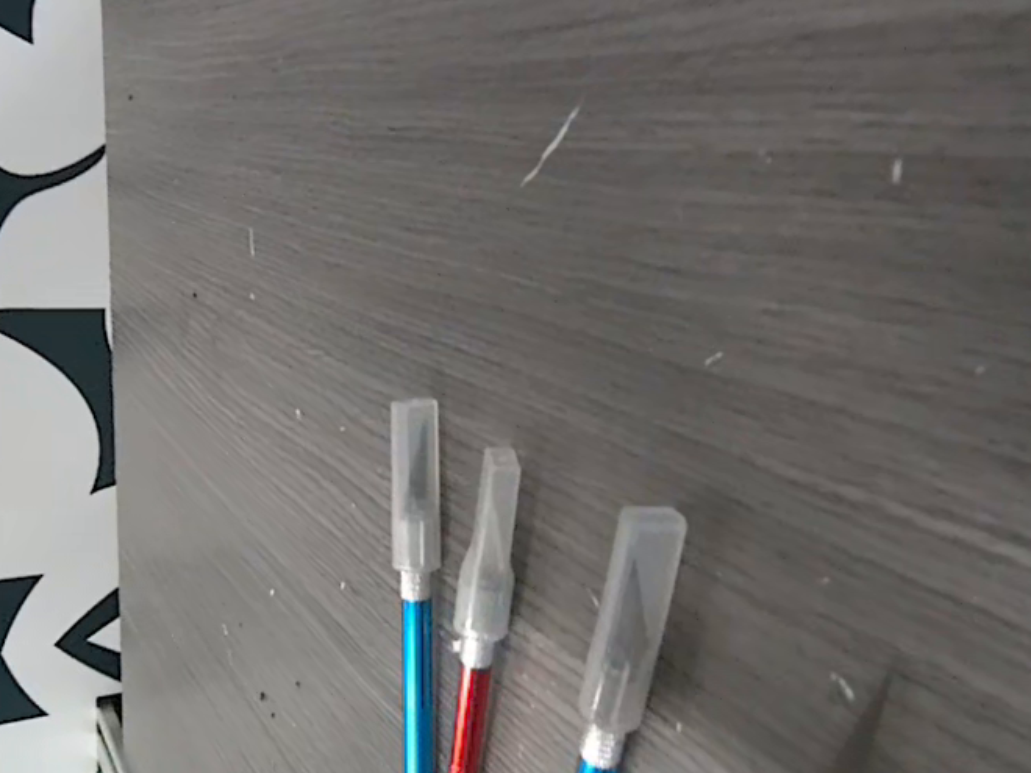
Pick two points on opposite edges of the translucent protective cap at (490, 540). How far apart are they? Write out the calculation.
Actual span ~ 4.2 cm
Edges: (478, 646), (501, 449)
Apparent span = sqrt((501 - 478)**2 + (646 - 449)**2) = 198 px
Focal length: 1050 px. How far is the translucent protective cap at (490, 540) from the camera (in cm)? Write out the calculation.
Distance = focal length * actual span / apparent span = 1050 * 4.2 / 198 = 22.3 cm
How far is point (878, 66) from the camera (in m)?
0.144
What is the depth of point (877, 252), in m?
0.148
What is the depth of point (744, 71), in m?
0.166
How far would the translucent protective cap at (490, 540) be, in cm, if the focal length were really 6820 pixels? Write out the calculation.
Distance = focal length * actual span / apparent span = 6820 * 4.2 / 198 = 144.7 cm
